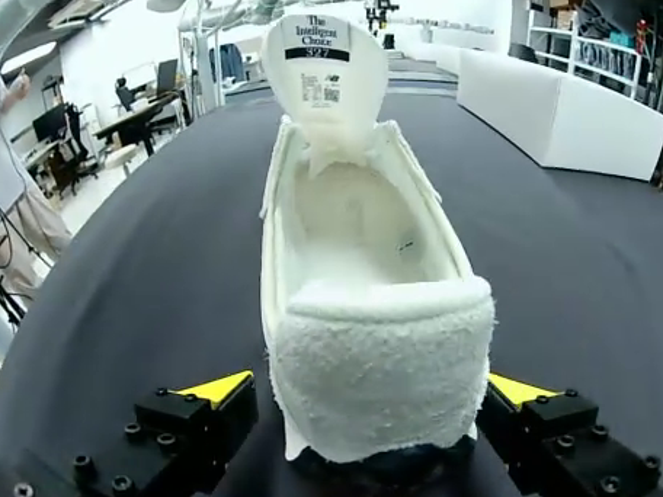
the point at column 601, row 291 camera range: 17.3cm
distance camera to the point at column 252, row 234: 26.6cm
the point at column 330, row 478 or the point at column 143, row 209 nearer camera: The point at column 330, row 478
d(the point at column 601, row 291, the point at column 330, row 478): 23.9cm
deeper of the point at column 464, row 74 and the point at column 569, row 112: The point at column 464, row 74
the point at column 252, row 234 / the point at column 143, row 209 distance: 19.5cm
